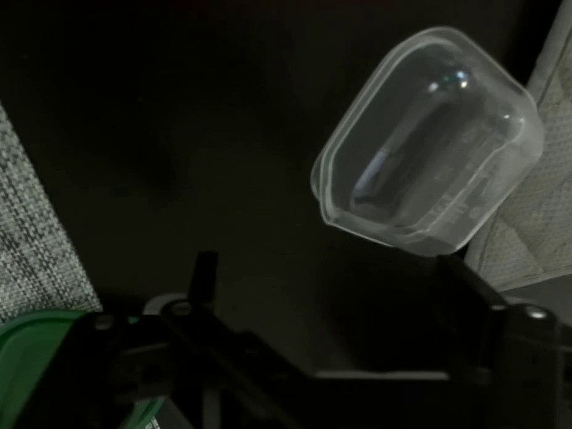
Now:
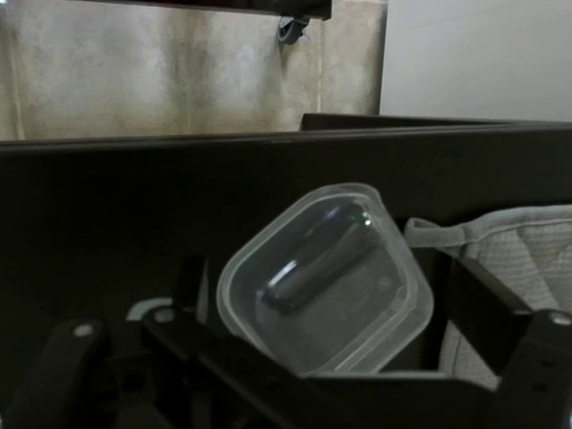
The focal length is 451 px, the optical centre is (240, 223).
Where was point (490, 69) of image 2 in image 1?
out of view
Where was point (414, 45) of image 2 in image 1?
out of view
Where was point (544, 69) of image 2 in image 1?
out of view
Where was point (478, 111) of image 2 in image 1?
out of view
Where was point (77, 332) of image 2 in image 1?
on the gripper
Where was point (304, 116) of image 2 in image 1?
out of view
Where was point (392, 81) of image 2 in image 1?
out of view
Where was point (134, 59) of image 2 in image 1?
out of view
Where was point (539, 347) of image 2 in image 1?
on the gripper
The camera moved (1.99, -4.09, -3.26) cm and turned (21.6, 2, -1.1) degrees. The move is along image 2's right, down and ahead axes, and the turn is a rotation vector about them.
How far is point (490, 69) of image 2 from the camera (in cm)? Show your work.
In image 1: out of view, so can't triangulate
Depth by eye ≈ 77.6 cm
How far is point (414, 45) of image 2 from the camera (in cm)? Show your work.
In image 1: out of view, so can't triangulate
Depth by eye ≈ 93.5 cm
